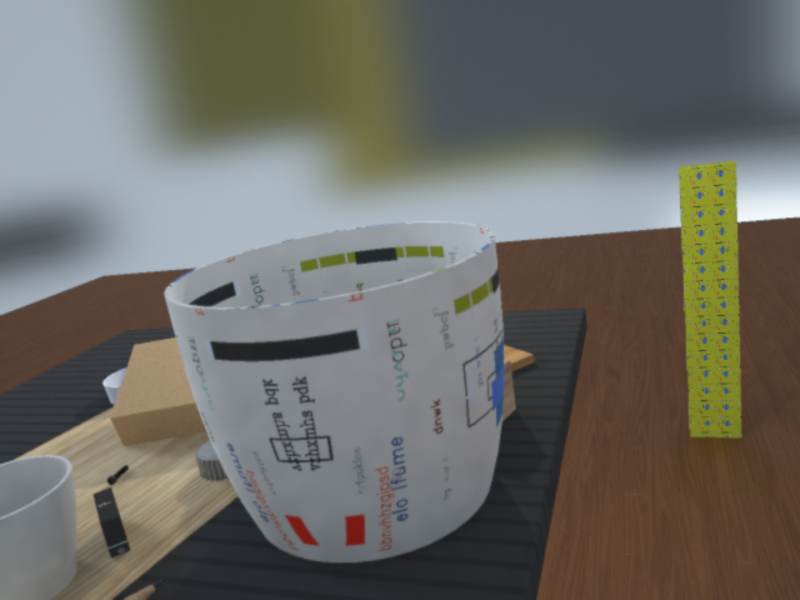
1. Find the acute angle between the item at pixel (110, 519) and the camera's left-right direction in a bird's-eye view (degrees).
60
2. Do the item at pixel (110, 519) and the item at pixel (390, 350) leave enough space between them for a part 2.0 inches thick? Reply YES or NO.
YES
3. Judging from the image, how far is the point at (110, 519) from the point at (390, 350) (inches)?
9.8
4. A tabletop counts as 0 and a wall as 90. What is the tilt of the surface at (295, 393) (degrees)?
88
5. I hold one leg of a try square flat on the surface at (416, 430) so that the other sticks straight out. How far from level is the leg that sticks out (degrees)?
6
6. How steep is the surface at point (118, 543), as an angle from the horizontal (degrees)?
90
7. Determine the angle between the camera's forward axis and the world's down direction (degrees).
74
